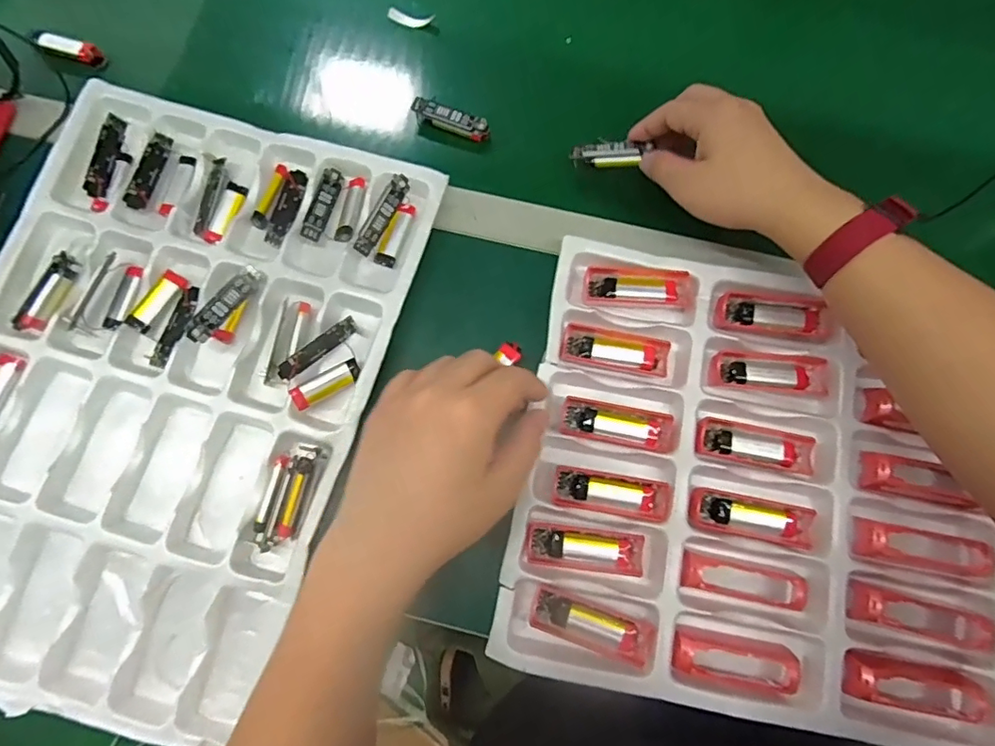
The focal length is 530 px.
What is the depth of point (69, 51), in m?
0.476
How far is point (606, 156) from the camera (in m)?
0.431
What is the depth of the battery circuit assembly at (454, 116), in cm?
45.9
